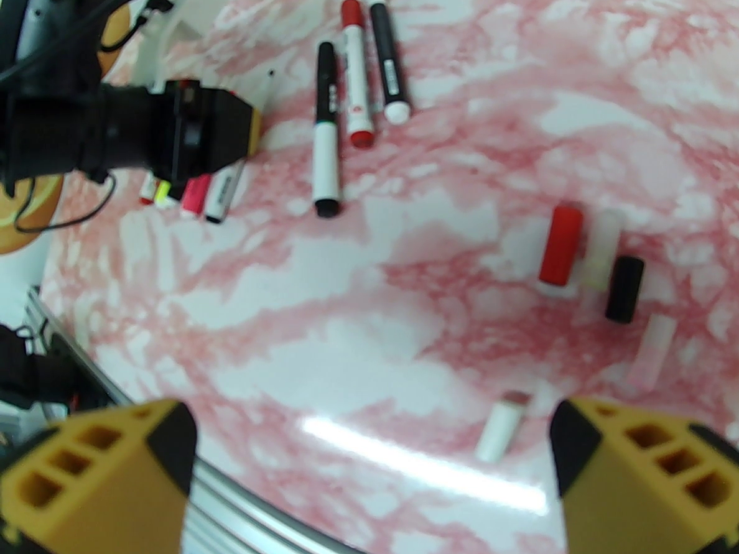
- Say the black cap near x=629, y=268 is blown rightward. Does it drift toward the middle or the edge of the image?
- The edge.
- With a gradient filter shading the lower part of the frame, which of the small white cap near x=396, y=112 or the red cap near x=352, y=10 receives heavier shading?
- The small white cap.
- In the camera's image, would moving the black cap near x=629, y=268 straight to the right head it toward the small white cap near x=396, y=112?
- No.
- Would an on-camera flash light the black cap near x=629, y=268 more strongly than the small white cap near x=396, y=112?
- Yes.
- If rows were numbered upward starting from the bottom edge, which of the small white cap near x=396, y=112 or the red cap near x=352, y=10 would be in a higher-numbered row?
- The red cap.
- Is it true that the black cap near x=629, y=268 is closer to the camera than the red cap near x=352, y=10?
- Yes.
